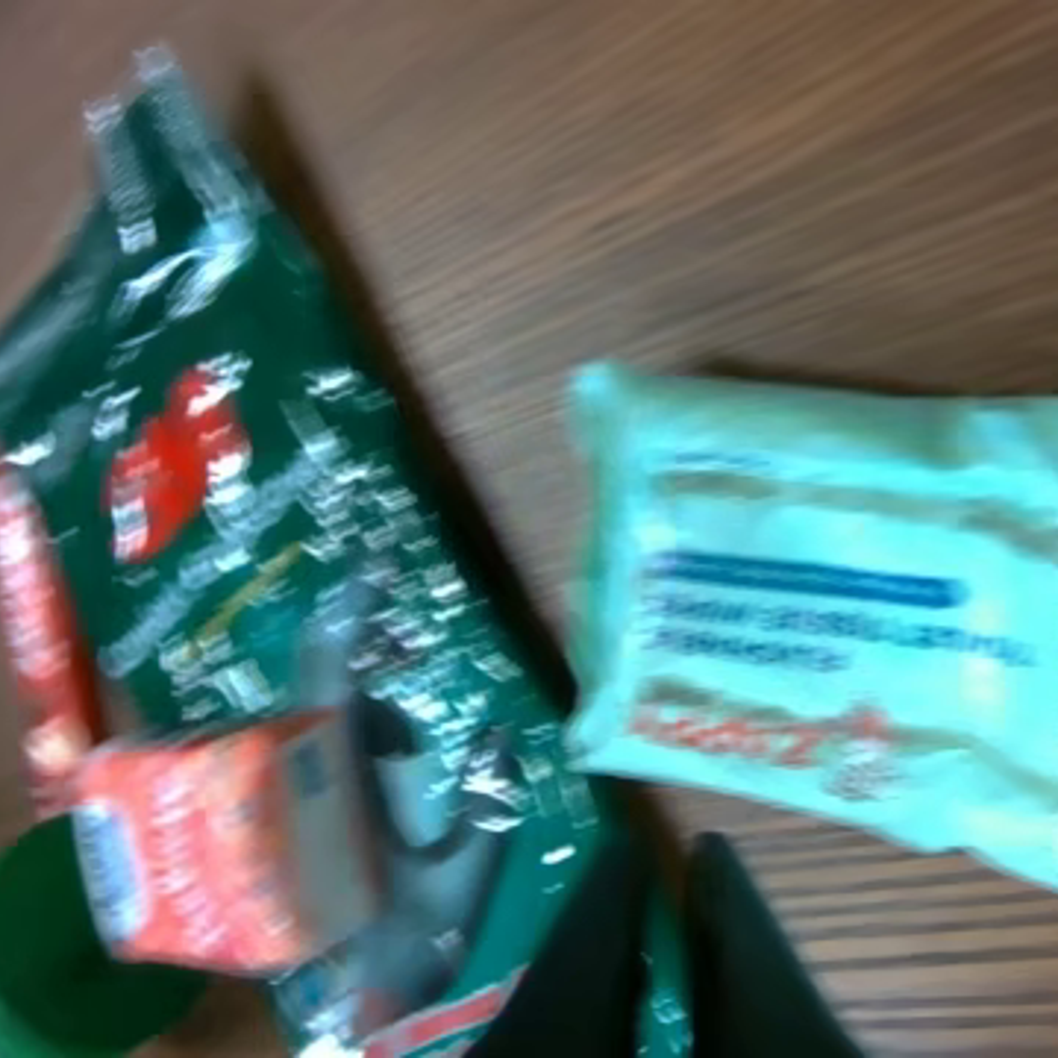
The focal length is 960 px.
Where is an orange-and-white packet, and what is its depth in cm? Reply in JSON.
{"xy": [227, 877], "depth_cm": 21.3}
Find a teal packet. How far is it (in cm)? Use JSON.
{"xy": [953, 606], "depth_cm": 14.4}
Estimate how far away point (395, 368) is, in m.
0.23
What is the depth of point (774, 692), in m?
0.16
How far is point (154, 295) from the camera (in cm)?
24.7
